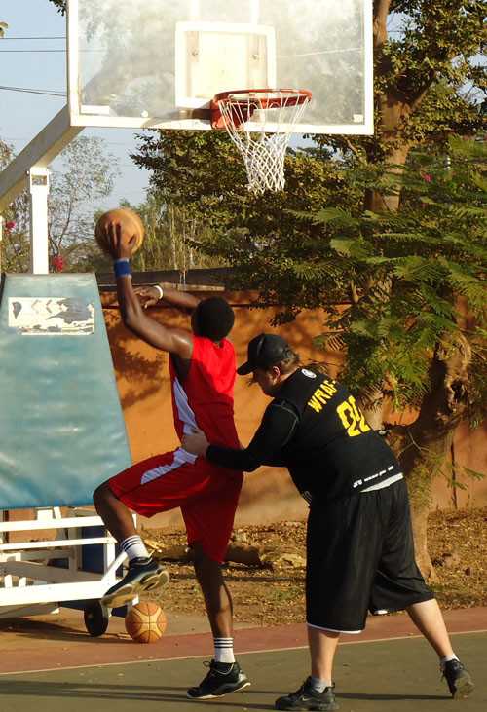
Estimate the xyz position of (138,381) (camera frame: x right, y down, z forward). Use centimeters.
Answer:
(-104, 25, 1284)

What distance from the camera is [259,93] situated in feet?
34.4

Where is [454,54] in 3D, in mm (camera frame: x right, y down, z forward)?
(1867, -2674, 11461)

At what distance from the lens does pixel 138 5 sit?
10.4 m

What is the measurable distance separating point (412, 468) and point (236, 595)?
168 centimetres

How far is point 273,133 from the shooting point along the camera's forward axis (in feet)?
35.2

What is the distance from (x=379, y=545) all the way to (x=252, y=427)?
6896 mm

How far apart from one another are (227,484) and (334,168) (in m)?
5.76

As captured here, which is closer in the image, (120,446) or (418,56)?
(120,446)

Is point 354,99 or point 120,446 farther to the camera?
point 354,99

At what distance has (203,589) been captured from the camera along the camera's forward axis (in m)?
6.75

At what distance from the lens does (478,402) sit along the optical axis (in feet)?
32.7

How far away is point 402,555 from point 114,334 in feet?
22.4

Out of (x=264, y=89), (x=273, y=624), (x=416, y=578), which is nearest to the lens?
(x=416, y=578)

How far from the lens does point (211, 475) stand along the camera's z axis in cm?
662

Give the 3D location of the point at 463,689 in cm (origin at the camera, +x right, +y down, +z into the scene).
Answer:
(105, 159, 619)

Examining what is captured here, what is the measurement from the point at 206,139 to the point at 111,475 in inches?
167

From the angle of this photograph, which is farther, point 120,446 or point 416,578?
point 120,446

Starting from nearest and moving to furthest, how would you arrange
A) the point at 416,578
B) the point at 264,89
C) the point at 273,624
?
1. the point at 416,578
2. the point at 273,624
3. the point at 264,89

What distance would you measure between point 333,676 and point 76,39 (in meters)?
5.29

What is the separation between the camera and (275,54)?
35.2ft

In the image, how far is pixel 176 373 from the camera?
6.69m

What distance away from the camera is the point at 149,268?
4744cm
